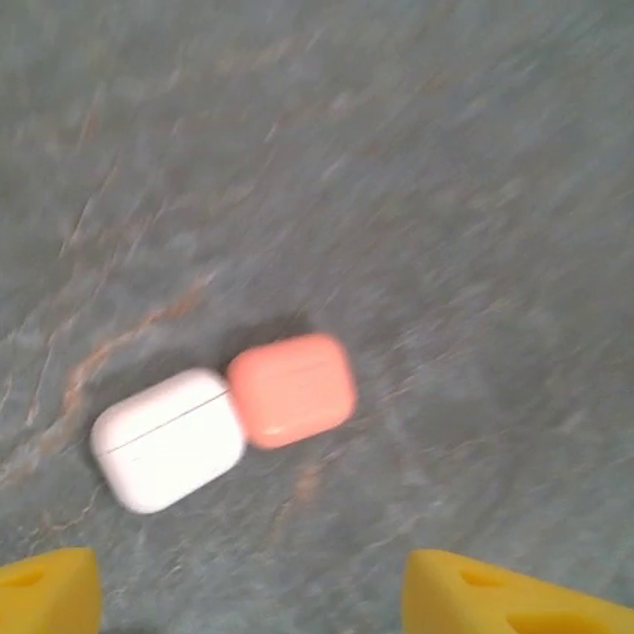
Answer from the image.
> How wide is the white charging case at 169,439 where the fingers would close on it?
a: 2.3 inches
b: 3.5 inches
a: 2.3 inches
